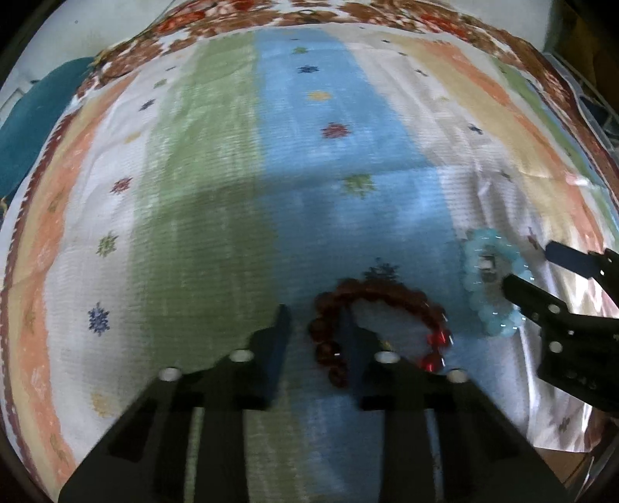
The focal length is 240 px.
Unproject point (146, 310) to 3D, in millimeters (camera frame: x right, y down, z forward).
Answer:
(-100, 33, 113)

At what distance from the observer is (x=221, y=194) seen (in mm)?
142

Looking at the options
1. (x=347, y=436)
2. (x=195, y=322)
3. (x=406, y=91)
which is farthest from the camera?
(x=406, y=91)

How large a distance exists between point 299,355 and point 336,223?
74mm

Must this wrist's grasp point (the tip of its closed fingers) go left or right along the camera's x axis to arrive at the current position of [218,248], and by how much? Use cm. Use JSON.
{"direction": "left", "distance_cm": 5.5}

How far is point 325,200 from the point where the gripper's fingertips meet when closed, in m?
0.068

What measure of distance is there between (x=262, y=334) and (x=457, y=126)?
0.753ft

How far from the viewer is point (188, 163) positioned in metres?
0.152

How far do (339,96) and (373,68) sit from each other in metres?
0.087

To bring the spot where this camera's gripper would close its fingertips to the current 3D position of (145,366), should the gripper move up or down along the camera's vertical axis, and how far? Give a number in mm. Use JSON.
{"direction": "down", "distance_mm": 29}

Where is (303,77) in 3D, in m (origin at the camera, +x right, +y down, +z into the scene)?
(-0.011, -0.182, 0.193)

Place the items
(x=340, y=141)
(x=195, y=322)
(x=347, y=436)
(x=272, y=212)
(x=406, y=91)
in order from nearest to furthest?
(x=347, y=436) → (x=195, y=322) → (x=272, y=212) → (x=340, y=141) → (x=406, y=91)

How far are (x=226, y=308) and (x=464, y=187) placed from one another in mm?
173

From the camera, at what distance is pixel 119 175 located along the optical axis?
15.1 cm

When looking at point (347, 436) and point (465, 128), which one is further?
point (465, 128)

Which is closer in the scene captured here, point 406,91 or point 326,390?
point 326,390

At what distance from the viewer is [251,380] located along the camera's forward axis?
68 millimetres

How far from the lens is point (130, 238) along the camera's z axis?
130 mm

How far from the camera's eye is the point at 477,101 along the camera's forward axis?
0.198 metres

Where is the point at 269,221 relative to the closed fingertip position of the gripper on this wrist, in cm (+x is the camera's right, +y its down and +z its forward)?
(-2.5, -5.4, 0.4)

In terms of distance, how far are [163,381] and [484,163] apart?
24.6cm

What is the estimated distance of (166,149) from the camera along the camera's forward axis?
15.9cm

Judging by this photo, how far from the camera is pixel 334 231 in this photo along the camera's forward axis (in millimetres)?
131

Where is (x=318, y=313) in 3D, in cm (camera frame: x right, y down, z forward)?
(0.3, 2.9, 11.6)

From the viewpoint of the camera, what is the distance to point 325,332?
112 millimetres

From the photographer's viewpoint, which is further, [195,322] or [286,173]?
[286,173]

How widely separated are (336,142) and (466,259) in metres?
0.117
